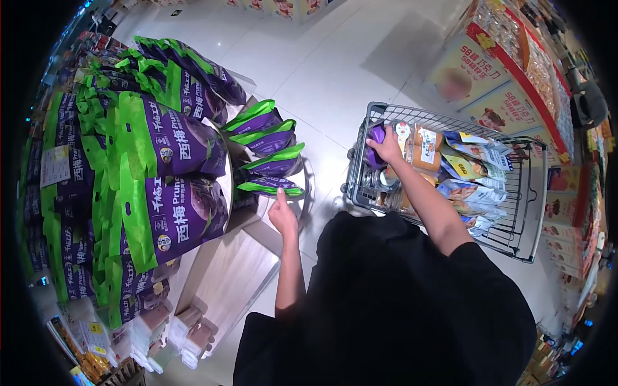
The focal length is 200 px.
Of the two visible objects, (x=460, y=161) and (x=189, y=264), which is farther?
(x=460, y=161)

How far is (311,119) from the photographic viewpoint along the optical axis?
133.8 centimetres

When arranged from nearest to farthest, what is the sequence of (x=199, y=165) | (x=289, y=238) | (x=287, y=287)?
(x=199, y=165)
(x=287, y=287)
(x=289, y=238)

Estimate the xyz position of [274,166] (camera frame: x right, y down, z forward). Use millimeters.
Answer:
(-135, -94, 598)

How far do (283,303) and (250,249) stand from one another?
0.893ft

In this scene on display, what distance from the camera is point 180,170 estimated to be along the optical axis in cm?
29.8

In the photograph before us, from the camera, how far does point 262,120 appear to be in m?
0.587

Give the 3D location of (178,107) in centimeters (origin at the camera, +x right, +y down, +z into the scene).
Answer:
(-35.0, -22.3, 36.7)

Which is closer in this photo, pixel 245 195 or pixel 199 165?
pixel 199 165

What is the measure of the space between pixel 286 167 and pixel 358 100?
0.992 metres

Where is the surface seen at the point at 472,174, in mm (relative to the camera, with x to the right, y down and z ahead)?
(540, -78, 535)

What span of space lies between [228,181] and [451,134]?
2.568 ft

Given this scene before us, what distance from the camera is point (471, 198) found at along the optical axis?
1.913 ft

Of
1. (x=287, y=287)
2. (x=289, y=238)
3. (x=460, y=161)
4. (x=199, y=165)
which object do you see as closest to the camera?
(x=199, y=165)

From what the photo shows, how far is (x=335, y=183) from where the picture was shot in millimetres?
1352

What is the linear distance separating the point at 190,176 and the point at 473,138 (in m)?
0.850

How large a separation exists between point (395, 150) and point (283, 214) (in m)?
0.353

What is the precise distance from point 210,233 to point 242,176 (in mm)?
262

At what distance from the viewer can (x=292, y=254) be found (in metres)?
0.455

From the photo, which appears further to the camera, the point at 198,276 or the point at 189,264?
the point at 198,276

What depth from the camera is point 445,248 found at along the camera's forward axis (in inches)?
11.30

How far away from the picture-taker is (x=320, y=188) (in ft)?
4.510

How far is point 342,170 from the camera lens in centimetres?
133.9
